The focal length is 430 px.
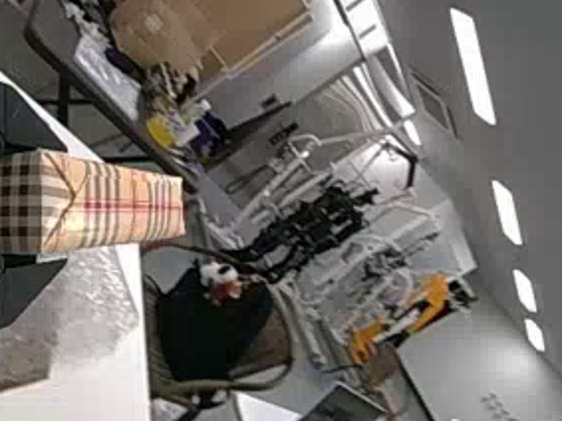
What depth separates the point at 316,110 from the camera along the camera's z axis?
4741 millimetres

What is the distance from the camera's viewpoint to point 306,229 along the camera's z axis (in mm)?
3239

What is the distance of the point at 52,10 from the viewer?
1.239m

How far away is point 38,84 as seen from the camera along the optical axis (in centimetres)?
193.2

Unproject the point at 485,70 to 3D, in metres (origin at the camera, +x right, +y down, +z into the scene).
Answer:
(1.757, -1.214, 3.862)

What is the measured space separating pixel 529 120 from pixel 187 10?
3.181m

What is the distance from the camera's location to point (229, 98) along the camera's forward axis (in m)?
5.643

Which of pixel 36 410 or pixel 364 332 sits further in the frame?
pixel 364 332

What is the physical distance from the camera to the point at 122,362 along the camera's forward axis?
0.562 m

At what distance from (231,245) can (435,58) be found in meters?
2.969

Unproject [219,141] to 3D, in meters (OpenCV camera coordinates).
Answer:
(-0.737, -0.815, 5.065)

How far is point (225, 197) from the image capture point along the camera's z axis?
4.723 meters

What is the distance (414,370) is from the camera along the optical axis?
30.970 ft

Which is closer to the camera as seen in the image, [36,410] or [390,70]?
[36,410]

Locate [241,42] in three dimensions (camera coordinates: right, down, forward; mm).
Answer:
(-338, -1415, 3583)

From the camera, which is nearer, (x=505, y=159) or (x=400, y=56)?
(x=505, y=159)

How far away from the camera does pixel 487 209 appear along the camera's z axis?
6244 millimetres

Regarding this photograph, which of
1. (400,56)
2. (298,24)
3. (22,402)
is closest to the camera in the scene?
(22,402)

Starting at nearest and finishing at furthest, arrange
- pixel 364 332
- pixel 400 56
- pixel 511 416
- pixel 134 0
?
pixel 134 0 → pixel 400 56 → pixel 364 332 → pixel 511 416

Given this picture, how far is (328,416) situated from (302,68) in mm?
5304

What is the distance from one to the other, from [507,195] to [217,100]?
12.158 ft

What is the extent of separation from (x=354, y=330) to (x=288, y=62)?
12.792 ft

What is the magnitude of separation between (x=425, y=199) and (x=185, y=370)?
6.448 metres
